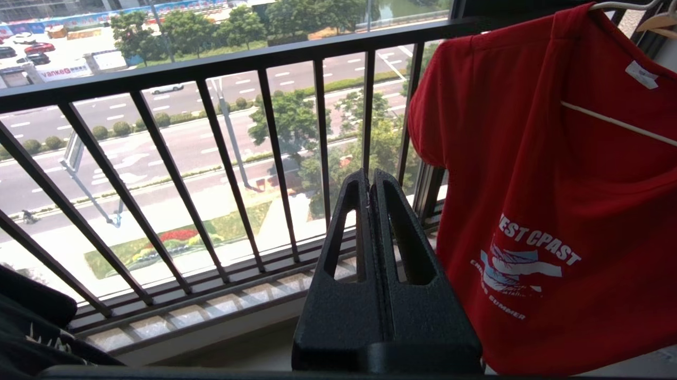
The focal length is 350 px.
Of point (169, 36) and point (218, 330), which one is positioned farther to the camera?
point (218, 330)

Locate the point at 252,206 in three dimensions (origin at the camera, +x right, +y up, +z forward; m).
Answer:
(-0.250, -0.049, 1.010)

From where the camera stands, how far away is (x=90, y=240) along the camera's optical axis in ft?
2.903

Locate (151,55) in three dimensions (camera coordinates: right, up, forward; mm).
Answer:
(-355, 256, 659)

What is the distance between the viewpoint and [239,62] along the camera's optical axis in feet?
2.293

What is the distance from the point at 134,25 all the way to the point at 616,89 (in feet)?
2.367

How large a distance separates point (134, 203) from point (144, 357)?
59.7 centimetres

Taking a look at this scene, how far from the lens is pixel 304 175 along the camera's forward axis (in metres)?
0.995

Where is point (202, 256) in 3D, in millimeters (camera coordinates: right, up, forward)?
(-425, -209, 1083)

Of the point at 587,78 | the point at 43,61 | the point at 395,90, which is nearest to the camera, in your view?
the point at 587,78

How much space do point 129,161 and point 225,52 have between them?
337mm

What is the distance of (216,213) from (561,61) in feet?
2.872

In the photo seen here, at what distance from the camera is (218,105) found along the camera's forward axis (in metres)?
0.769

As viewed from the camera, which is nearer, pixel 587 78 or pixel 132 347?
pixel 587 78

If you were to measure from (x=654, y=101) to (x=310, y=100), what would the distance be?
64.2 centimetres

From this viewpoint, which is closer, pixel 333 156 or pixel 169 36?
pixel 169 36

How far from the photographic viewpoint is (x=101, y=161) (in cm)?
75.8

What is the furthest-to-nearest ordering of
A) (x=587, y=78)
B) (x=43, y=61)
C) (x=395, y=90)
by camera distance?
1. (x=395, y=90)
2. (x=43, y=61)
3. (x=587, y=78)

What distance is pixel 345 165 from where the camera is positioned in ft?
3.335

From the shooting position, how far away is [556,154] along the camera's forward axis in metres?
0.385

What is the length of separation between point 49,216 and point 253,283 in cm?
59.3

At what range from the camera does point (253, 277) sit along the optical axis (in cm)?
116.6

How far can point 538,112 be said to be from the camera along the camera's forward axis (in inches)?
14.64
